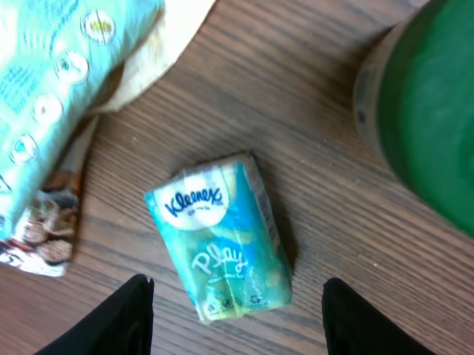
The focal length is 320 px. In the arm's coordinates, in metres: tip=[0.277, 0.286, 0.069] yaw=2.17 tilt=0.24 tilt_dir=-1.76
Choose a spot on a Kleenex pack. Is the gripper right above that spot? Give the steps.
Kleenex pack: at (210, 207)
Going straight down, the gripper lands at: (266, 222)
Offset right in the picture ≈ -0.025 m
Offset up in the picture ≈ 0.006 m
Picture right, in the arm's axes = (cos(yaw), sin(yaw)) = (cos(2.17), sin(2.17)) = (-0.564, 0.826)
Picture up, in the arm's axes = (-sin(yaw), cos(yaw)) = (-0.826, -0.564)
Move = offset right × picture right + offset up × picture up = -0.025 × (-0.564, 0.826) + 0.006 × (-0.826, -0.564) = (0.009, -0.024) m
Target = tip + move = (0.277, 0.286) + (0.009, -0.024) = (0.286, 0.262) m
Length of the move = √(0.009² + (-0.024)²) = 0.026 m
Lined up (within 0.02 m)? 0.026 ≥ 0.02, so no
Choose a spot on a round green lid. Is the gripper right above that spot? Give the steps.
Round green lid: at (471, 104)
Going straight down, the gripper lands at: (266, 222)
Offset right in the picture ≈ 0.047 m
Offset up in the picture ≈ 0.055 m
Picture right, in the arm's axes = (cos(yaw), sin(yaw)) = (cos(2.17), sin(2.17)) = (-0.564, 0.826)
Picture up, in the arm's axes = (-sin(yaw), cos(yaw)) = (-0.826, -0.564)
Move = offset right × picture right + offset up × picture up = 0.047 × (-0.564, 0.826) + 0.055 × (-0.826, -0.564) = (-0.072, 0.008) m
Target = tip + move = (0.277, 0.286) + (-0.072, 0.008) = (0.205, 0.294) m
Length of the move = √((-0.072)² + 0.008²) = 0.072 m
Lined up (within 0.02 m)? 0.072 ≥ 0.02, so no
